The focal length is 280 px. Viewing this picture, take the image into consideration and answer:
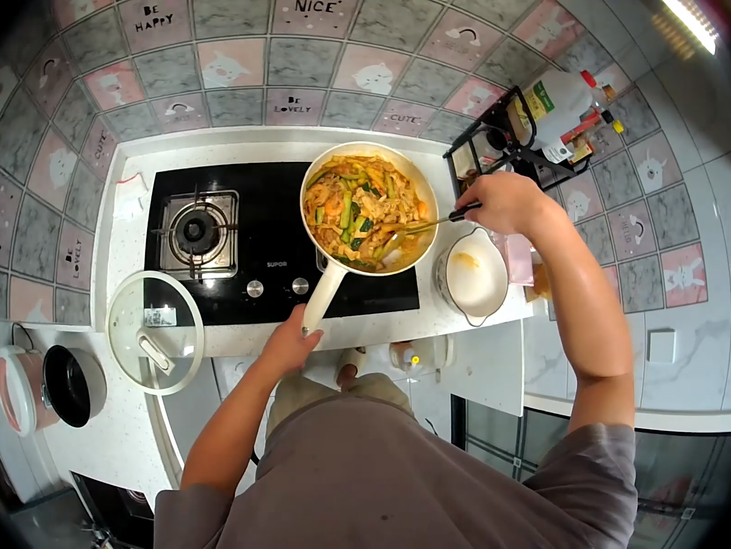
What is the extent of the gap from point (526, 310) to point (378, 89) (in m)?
0.85

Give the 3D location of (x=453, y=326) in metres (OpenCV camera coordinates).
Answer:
(0.250, 0.146, 0.761)

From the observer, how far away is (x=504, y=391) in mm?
969

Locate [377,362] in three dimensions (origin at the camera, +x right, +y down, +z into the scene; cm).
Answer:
(6.9, 49.5, 152.9)

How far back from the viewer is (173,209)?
1.907 feet

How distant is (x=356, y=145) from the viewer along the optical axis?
0.58m

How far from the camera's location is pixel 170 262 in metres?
0.56

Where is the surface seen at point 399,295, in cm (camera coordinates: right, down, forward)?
(22.2, 13.9, 183.0)

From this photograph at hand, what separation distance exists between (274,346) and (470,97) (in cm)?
72.5

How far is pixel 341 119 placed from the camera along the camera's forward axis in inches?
26.15

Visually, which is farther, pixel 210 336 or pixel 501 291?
pixel 501 291

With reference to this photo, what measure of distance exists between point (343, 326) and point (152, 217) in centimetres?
58.8

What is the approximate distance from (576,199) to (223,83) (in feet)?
3.32

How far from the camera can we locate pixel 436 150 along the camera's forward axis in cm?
82.7

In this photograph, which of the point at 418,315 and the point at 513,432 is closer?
the point at 418,315

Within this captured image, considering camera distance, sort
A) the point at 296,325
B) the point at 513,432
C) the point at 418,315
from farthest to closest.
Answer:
the point at 513,432 → the point at 418,315 → the point at 296,325

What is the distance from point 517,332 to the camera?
3.042 feet

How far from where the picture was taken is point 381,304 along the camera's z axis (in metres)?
1.77

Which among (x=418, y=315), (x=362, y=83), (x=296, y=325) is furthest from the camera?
(x=418, y=315)

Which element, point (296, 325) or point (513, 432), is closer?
point (296, 325)

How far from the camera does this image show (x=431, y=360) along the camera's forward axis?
4.195 feet

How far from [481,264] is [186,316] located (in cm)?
80.6

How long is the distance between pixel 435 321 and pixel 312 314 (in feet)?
1.27
